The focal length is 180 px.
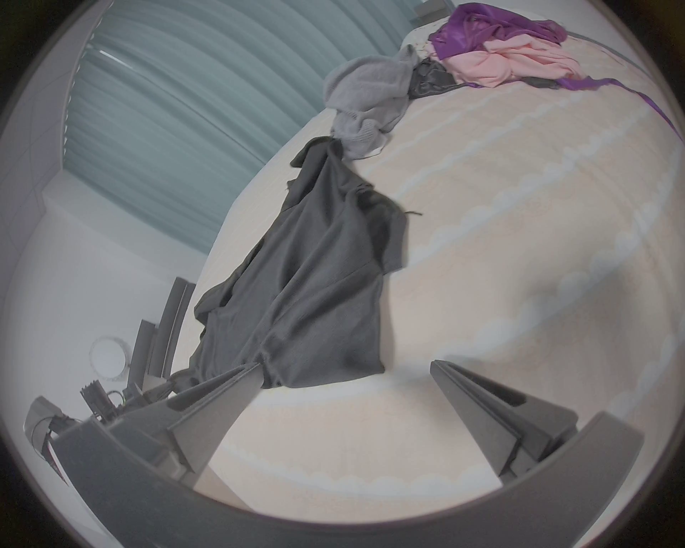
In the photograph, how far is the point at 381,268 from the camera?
0.149 m

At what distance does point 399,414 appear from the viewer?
95 mm

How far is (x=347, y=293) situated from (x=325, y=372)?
0.219 feet

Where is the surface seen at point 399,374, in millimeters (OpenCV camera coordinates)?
(36, 64, 107)

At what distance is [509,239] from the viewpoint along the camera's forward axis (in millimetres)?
94

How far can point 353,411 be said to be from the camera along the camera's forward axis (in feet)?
0.371

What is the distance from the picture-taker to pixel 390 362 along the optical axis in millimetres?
114

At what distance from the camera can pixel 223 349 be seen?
0.281m

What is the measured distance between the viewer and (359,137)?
219 millimetres

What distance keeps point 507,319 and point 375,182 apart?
0.629ft

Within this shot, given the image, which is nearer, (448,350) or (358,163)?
(448,350)

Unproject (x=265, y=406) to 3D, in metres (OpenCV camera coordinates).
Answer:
(-0.084, 0.145, 0.167)

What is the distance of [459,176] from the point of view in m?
0.136

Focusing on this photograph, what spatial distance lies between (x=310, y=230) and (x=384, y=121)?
213 mm

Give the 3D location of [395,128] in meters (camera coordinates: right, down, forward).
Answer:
(0.084, -0.231, 0.238)

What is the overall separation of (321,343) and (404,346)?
6.8cm

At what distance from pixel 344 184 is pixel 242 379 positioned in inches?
8.65

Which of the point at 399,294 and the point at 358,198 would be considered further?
the point at 358,198

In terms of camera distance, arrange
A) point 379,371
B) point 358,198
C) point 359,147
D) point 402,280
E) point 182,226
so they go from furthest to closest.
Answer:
point 182,226 → point 359,147 → point 358,198 → point 402,280 → point 379,371

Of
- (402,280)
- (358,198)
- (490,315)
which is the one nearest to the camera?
(490,315)

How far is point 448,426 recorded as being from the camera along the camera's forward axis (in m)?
0.075

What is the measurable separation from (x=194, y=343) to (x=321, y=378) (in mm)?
574

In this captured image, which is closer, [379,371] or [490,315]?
[490,315]
